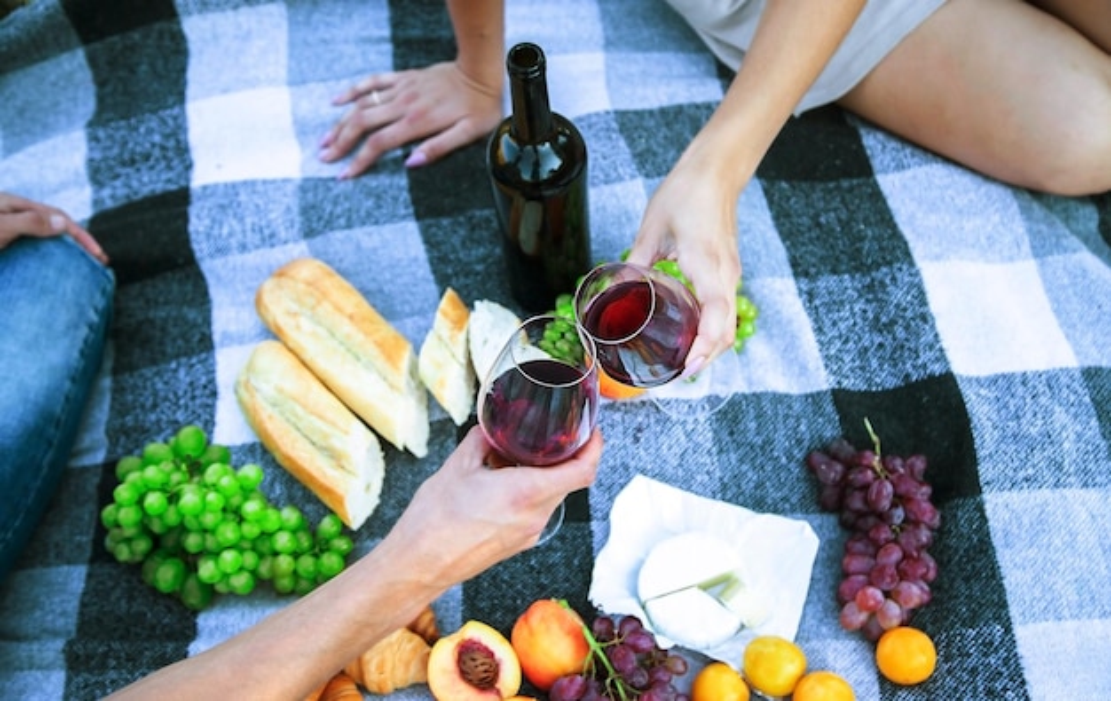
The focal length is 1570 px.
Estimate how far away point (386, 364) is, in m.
1.427
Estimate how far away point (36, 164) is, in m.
1.718
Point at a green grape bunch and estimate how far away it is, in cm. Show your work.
Pixel: (213, 526)
Edges: (112, 490), (343, 568)
Span in pixels = √((343 - 112)² + (568 - 490)²) = 244 px
Real span ≈ 21.0 cm
Distance = focal length × real span / span in pixels = 1570 × 21.0 / 244 = 135.1 cm
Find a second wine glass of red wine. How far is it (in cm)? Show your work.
Pixel: (540, 398)
Edges: (540, 540), (547, 315)
Span in pixels = √((547 - 540)² + (540 - 315)²) = 225 px
Real span ≈ 16.5 cm
Distance = focal length × real span / span in pixels = 1570 × 16.5 / 225 = 115.1 cm
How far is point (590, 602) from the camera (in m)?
1.360
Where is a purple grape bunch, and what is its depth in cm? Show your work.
Pixel: (879, 531)
Edges: (865, 421), (893, 627)
Span in pixels = √((893 - 865)² + (627 - 421)²) = 208 px
Real span ≈ 17.9 cm
Distance = focal length × real span / span in pixels = 1570 × 17.9 / 208 = 135.1 cm
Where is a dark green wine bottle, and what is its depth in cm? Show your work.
Pixel: (540, 189)
Edges: (526, 43), (547, 309)
Span in pixels = √((547 - 526)² + (309 - 43)²) = 267 px
Real span ≈ 22.6 cm
Distance = focal length × real span / span in pixels = 1570 × 22.6 / 267 = 132.9 cm
